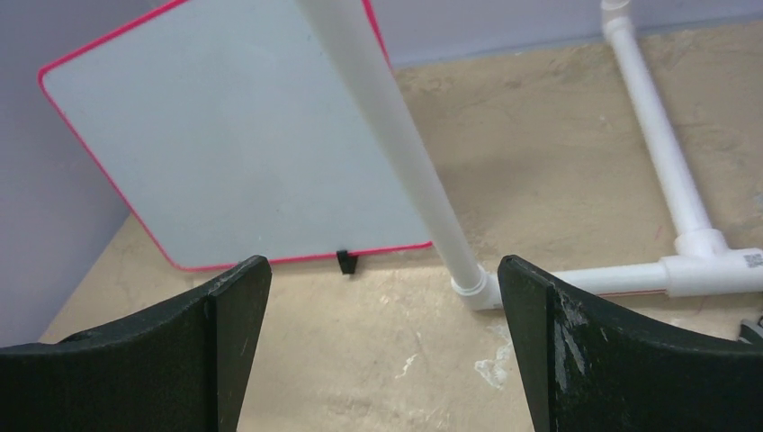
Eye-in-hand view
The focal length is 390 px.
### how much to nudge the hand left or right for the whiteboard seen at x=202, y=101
Left: 18.9cm

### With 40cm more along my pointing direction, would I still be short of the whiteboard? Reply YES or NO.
NO

